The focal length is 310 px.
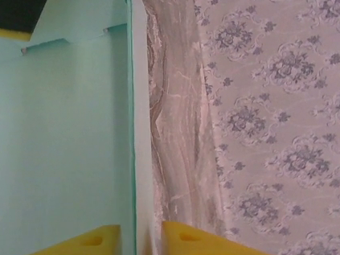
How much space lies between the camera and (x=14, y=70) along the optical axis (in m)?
0.157

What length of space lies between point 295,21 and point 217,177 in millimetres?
213

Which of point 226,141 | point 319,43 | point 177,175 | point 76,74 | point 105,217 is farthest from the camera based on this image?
point 226,141

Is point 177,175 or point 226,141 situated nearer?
point 177,175

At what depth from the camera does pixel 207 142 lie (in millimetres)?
397

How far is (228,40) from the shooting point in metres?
0.434

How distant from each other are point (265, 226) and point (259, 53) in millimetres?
224

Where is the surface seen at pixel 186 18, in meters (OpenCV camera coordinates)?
(0.019, -0.135, 0.389)

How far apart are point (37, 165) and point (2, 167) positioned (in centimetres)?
1.9

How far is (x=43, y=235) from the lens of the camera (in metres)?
0.133

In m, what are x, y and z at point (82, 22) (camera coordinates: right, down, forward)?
(-0.041, -0.050, 0.144)

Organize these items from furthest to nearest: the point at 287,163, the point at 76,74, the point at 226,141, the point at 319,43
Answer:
the point at 226,141
the point at 287,163
the point at 319,43
the point at 76,74

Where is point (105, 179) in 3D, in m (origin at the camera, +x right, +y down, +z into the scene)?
(-0.028, 0.023, 0.134)

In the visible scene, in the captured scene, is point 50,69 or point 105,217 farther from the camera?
point 50,69

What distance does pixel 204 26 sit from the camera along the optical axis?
0.449 m

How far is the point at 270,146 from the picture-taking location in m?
0.415

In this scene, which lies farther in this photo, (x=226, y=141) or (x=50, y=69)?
(x=226, y=141)

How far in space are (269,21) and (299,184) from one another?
0.206 meters

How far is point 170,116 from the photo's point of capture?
0.330 meters

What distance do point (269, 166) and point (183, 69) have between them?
16.8 cm

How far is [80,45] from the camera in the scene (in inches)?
6.09

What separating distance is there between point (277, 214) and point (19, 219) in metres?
0.351

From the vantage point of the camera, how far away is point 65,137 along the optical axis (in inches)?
5.62
